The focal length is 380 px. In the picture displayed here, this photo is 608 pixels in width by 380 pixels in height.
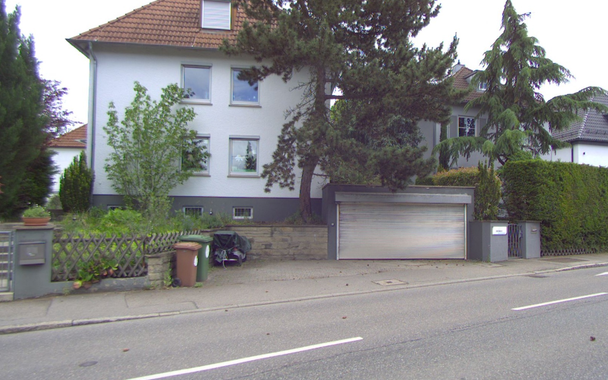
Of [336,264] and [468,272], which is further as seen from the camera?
[336,264]

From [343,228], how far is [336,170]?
3.04 meters

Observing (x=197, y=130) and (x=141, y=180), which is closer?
(x=141, y=180)

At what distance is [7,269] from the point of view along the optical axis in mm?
8461

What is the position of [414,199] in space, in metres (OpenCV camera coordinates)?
(4.01, 0.34, 13.41)

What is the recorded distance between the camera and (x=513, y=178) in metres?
14.6

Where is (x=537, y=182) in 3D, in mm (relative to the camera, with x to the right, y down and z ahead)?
(8902, -281, 13761)

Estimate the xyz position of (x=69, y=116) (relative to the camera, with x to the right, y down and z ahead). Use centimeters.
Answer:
(-870, -261, 1469)

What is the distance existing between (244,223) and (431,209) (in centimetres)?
674

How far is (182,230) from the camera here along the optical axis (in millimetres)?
9832

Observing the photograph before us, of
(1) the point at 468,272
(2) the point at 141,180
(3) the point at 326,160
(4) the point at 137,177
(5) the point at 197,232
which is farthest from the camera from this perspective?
(4) the point at 137,177

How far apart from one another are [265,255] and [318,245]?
1.85m

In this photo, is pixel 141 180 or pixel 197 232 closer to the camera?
pixel 197 232

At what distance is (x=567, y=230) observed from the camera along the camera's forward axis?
14345 mm

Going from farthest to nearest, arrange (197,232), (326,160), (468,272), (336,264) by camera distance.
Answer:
(326,160) > (336,264) > (468,272) > (197,232)

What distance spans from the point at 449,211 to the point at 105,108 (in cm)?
1343

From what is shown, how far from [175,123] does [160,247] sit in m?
6.62

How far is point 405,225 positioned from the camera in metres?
13.3

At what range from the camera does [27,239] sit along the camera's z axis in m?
7.07

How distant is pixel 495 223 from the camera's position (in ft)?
42.1

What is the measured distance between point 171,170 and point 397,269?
364 inches

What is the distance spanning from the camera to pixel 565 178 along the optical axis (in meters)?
14.4

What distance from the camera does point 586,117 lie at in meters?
28.9
